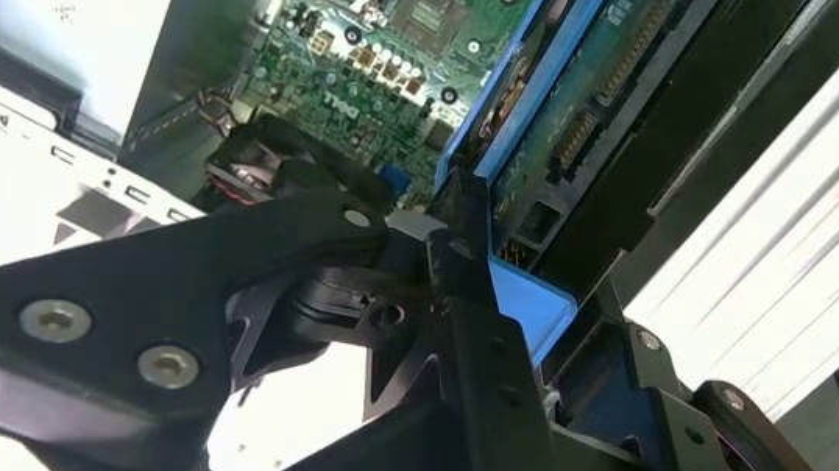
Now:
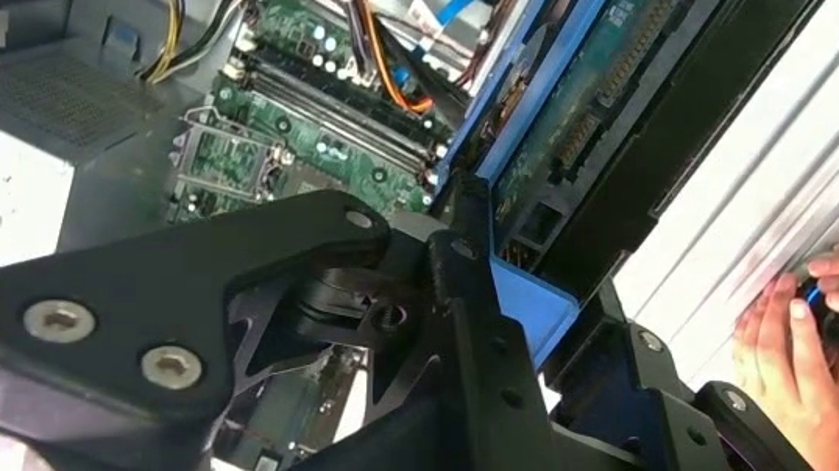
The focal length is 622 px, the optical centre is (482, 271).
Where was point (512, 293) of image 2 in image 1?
moved
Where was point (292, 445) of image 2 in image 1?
hidden
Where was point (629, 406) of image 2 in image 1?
on the gripper
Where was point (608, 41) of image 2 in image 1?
moved
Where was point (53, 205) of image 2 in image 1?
out of view
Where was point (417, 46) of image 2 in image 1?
out of view
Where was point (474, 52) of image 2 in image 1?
out of view
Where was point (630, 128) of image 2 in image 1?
moved
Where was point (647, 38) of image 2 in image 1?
moved
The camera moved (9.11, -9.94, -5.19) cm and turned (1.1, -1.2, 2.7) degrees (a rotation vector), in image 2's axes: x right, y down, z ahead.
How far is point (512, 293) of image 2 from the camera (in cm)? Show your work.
In image 1: it moved, so can't triangulate
Estimated depth: about 11.8 cm
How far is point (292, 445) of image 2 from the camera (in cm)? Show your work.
In image 1: hidden, so can't triangulate
Estimated depth: about 42.1 cm
